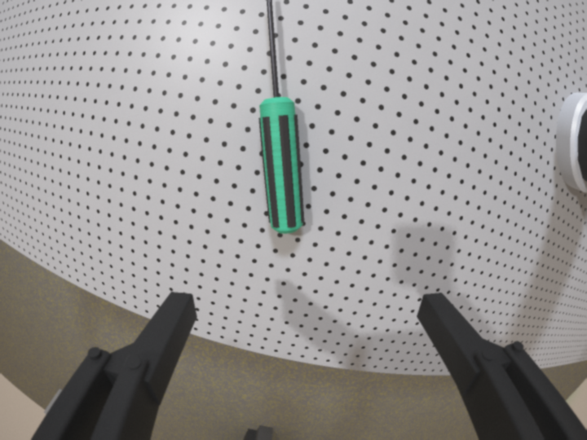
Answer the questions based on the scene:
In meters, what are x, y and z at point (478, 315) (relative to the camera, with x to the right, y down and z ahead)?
(0.176, 0.091, 0.201)

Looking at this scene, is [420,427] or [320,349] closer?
[320,349]

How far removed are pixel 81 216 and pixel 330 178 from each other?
0.204 m

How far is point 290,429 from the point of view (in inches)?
55.33

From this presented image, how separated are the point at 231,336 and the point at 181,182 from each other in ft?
0.443

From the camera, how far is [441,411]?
135.9 centimetres

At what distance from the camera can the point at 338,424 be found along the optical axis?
1.371 m

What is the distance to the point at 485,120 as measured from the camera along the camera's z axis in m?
0.143

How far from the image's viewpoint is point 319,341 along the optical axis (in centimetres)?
21.1

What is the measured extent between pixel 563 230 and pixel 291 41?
0.292 metres

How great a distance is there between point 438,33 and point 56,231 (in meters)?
0.346

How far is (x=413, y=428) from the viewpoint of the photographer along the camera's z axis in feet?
4.705

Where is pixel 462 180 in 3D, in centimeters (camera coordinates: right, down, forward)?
(11.7, -2.7, 15.9)

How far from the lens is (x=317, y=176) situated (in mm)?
163

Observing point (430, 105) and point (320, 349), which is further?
point (320, 349)

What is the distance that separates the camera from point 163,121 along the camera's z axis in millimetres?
152

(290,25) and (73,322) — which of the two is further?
(73,322)
